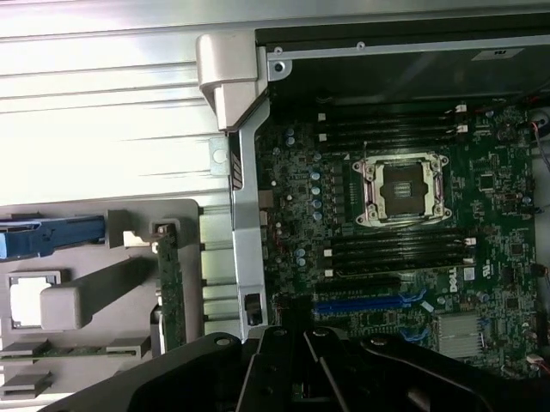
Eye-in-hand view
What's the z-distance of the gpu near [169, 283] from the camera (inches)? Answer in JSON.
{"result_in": 12.1}
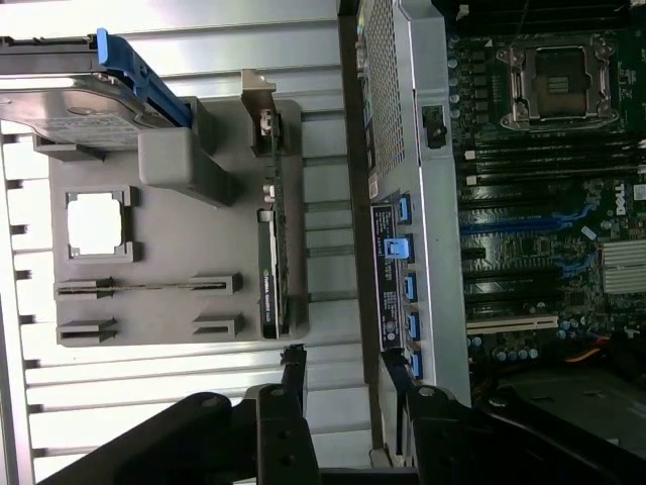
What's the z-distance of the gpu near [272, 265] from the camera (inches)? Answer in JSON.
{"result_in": 10.7}
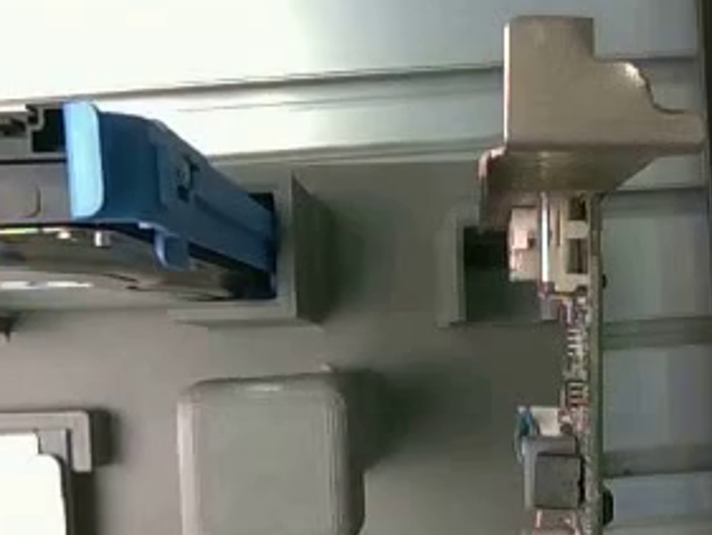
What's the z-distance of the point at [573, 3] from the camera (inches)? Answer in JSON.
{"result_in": 12.2}
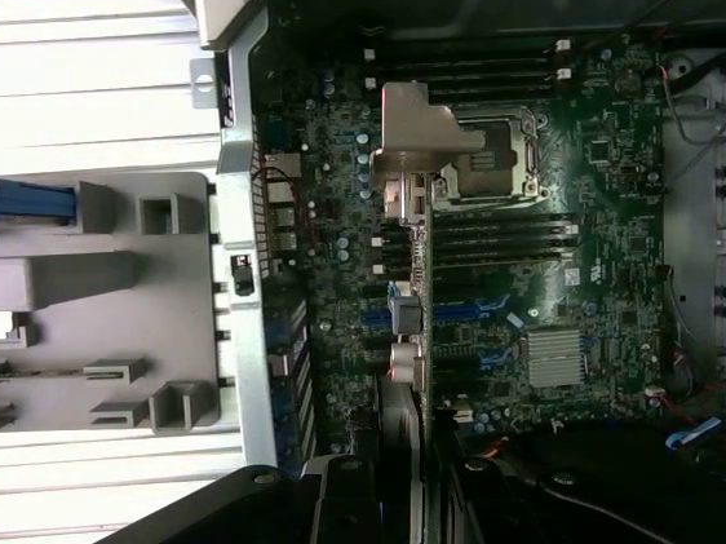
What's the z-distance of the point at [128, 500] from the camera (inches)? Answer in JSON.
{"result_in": 17.0}
